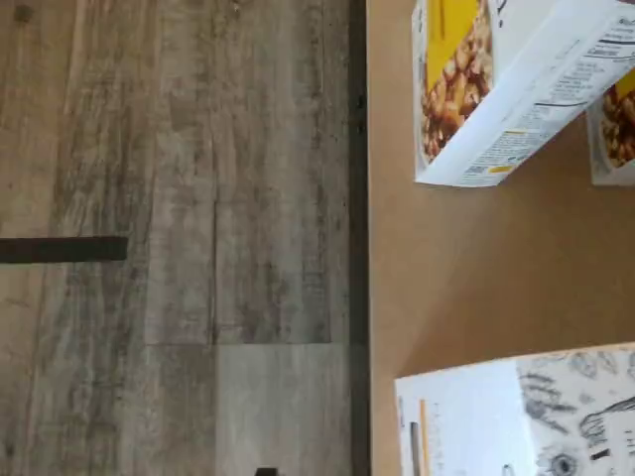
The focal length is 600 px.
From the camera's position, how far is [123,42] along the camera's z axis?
489 mm

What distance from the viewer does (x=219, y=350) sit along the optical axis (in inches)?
17.15

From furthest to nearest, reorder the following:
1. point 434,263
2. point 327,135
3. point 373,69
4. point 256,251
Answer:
1. point 327,135
2. point 256,251
3. point 373,69
4. point 434,263

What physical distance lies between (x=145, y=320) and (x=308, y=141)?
189 millimetres

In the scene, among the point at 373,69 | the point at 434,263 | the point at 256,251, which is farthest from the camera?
the point at 256,251

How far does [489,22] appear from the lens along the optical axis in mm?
286

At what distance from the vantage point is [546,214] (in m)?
0.414

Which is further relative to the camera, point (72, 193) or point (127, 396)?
point (72, 193)

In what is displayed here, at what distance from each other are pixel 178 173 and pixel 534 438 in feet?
1.145

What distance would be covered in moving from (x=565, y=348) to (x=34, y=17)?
474 mm

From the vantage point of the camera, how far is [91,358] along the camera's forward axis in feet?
1.389

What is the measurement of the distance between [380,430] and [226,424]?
11.8 centimetres

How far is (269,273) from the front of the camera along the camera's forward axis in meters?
0.455

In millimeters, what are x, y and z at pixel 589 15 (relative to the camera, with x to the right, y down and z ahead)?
(101, -89, 229)

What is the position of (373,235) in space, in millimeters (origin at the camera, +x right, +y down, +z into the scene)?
(32, -9, 397)

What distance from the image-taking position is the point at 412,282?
15.40 inches

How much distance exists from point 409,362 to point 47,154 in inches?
12.25

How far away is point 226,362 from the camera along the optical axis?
1.425 feet

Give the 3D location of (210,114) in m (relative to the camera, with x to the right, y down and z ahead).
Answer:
(-0.093, -0.108, 0.482)

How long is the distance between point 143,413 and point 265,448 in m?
0.089

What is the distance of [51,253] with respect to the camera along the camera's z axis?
0.439 metres

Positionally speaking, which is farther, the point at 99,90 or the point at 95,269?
the point at 99,90

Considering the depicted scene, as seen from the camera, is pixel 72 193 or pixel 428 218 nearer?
pixel 428 218
